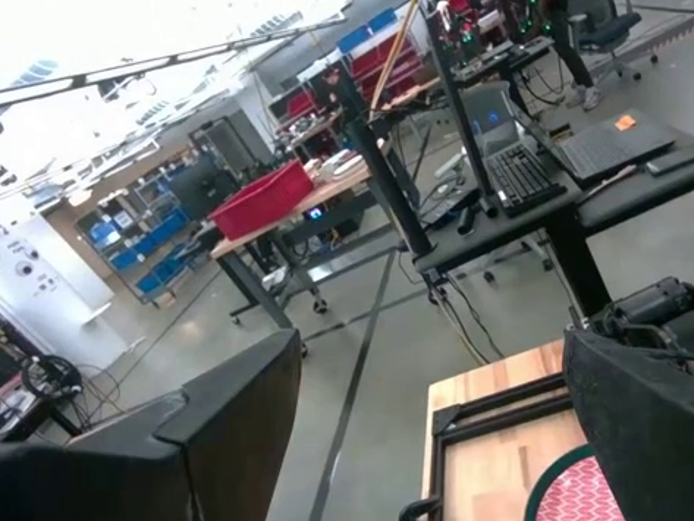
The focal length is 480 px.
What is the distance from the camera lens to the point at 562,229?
113.2 cm

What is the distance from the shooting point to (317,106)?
5287 mm

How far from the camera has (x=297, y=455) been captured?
2.568 meters

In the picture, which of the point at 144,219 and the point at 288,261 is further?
the point at 144,219

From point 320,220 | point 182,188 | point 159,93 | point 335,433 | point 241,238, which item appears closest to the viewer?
point 335,433

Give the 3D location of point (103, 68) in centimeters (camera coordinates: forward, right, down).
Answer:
(377.6, -183.3, -145.5)

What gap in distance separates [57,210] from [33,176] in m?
0.421

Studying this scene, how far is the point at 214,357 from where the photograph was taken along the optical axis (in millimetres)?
4324

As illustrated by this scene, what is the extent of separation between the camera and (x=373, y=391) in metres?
2.648

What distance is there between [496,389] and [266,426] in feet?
2.987

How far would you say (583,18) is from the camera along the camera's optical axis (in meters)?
4.518

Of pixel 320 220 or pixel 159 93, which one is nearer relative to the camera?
pixel 320 220

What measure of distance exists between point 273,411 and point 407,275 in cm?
354.9

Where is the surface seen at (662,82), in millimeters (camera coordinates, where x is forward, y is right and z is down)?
(4033, 2848, -1609)

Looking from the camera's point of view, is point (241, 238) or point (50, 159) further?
point (50, 159)

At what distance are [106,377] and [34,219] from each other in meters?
1.860

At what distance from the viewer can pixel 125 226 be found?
556.4cm

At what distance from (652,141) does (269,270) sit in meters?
3.408

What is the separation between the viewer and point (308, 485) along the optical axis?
7.624 feet

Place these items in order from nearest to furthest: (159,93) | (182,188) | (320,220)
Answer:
(320,220) → (182,188) → (159,93)

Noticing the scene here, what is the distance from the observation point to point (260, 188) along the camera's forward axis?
2.866 m

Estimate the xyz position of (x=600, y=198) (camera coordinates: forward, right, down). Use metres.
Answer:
(1.158, 0.648, -0.158)

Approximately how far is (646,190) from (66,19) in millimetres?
4224
